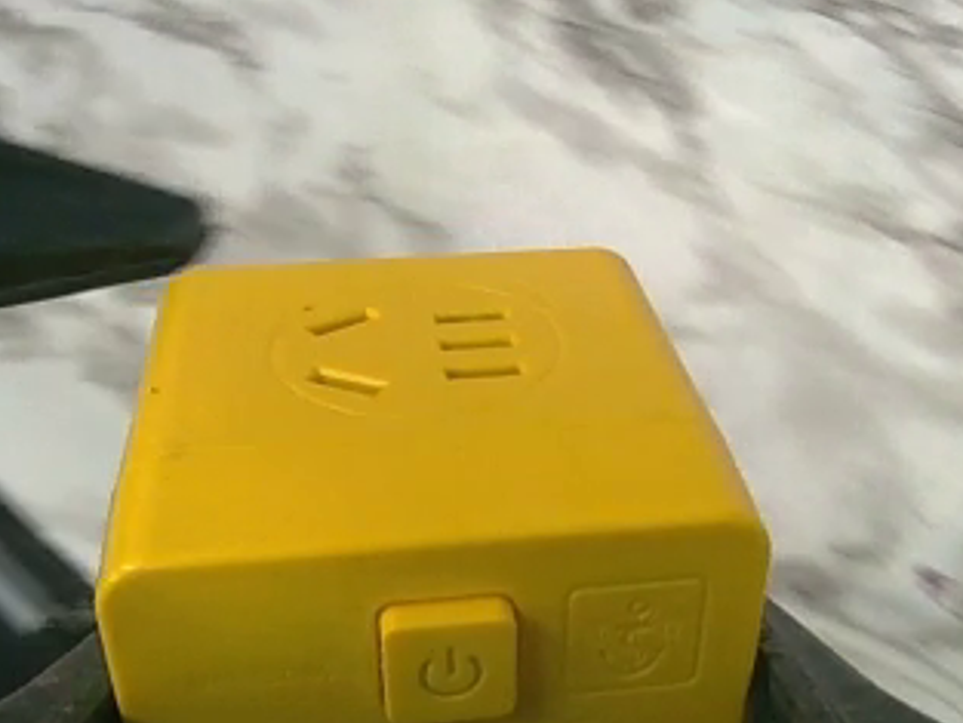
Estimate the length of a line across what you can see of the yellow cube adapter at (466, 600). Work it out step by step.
Real span ≈ 5.9 cm
Edge pixels: (105, 640), (765, 567)
Span in the image = √((765 - 105)² + (640 - 567)²) = 664 px
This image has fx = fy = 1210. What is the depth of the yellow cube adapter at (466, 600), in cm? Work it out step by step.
Depth = focal length · real span / span in the image = 1210 · 5.9 / 664 = 10.8 cm
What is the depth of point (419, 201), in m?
0.461
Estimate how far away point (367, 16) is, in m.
0.472
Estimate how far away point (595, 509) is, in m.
0.107
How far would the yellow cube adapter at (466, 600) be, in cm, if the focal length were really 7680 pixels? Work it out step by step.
Depth = focal length · real span / span in the image = 7680 · 5.9 / 664 = 68.2 cm
